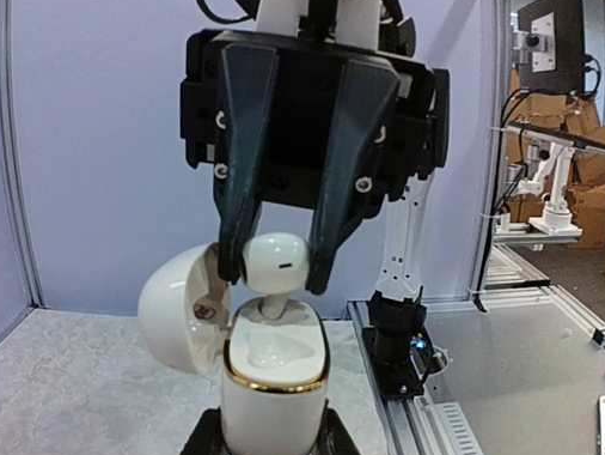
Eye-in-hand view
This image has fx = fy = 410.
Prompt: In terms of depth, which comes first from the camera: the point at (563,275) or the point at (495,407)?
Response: The point at (495,407).

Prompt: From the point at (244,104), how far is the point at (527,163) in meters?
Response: 0.941 m.

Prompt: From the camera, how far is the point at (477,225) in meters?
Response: 0.832 m.

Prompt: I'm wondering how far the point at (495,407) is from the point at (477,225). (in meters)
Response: 0.410 m.

